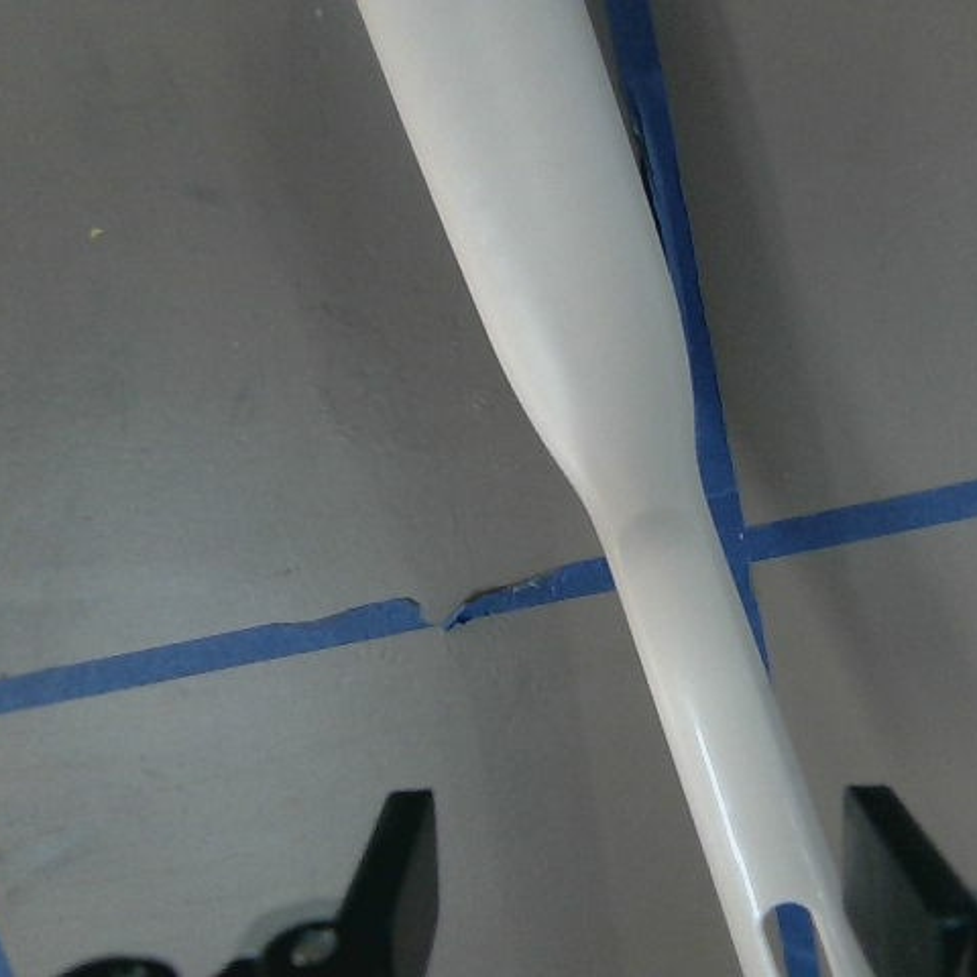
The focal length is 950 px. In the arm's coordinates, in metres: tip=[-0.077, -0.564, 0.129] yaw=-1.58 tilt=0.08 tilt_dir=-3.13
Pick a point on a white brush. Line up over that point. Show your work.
White brush: pixel (497, 82)
Where the gripper would land: (614, 642)
Offset right in the picture ≈ -0.022 m
Offset up in the picture ≈ 0.128 m
Picture right, in the arm's axes = (cos(yaw), sin(yaw)) = (cos(-1.58), sin(-1.58)) = (-0.009, -1.000)
Picture up, in the arm's axes = (-sin(yaw), cos(yaw)) = (1.000, -0.009)
Move = offset right × picture right + offset up × picture up = -0.022 × (-0.009, -1.000) + 0.128 × (1.000, -0.009) = (0.128, 0.021) m
New position = tip + move = (-0.077, -0.564) + (0.128, 0.021) = (0.051, -0.543) m
Distance to move = √(0.128² + 0.021²) = 0.130 m
Lined up before the move (within 0.02 m)? 0.130 ≥ 0.02, so no
